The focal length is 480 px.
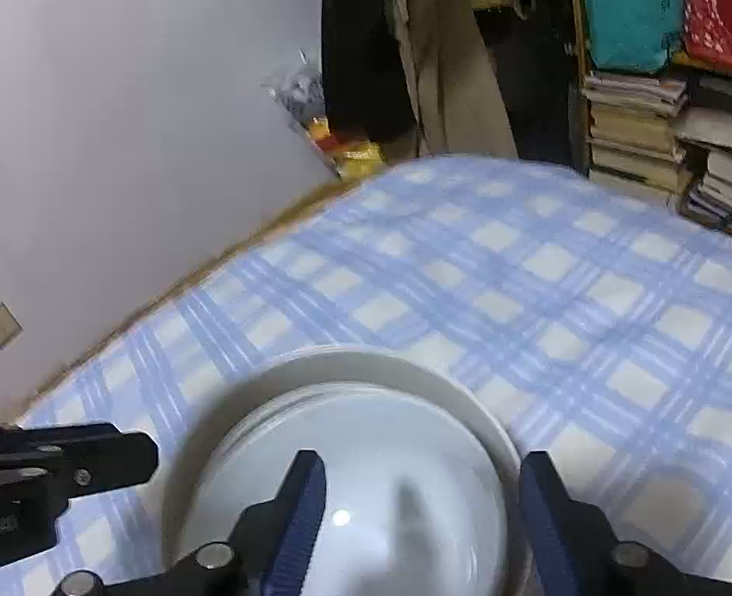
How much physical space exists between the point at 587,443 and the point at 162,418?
9.95 inches

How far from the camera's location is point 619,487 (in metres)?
0.174

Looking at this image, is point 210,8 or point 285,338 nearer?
point 285,338

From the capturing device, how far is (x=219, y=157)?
1.077 metres

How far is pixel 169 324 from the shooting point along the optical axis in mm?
383

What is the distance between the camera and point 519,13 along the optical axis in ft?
2.772

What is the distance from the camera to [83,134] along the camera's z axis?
34.41 inches

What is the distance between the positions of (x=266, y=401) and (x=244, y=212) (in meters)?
1.065

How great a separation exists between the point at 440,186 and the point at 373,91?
60.3 centimetres

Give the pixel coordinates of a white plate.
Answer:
[463, 403]

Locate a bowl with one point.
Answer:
(377, 564)

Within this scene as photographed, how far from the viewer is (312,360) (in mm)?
187

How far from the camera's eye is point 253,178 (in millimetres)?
1151

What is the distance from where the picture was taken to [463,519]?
138 millimetres

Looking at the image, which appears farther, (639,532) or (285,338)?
(285,338)

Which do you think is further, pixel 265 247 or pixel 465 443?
pixel 265 247

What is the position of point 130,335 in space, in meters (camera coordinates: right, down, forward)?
(-0.210, 0.029, 0.393)

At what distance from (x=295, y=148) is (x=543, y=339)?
1.047 metres

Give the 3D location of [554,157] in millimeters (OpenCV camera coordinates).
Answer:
(415, -324, 997)
